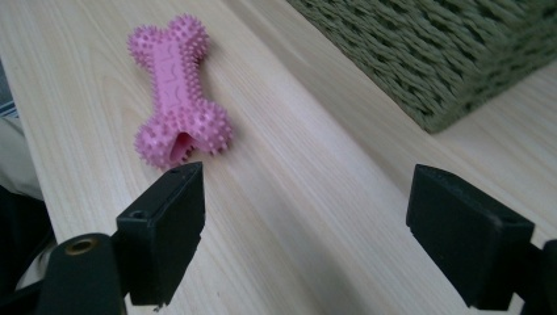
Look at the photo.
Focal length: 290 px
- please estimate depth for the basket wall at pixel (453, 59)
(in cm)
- I'd say 13.8 centimetres.
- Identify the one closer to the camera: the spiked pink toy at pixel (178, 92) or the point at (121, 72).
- The spiked pink toy at pixel (178, 92), I think.
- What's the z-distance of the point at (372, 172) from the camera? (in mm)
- Approximately 171 millimetres.
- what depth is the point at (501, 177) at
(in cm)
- The depth is 16.3 centimetres.
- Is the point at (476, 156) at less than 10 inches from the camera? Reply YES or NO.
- YES
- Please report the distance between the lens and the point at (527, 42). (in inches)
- I'd estimate 5.4 inches.
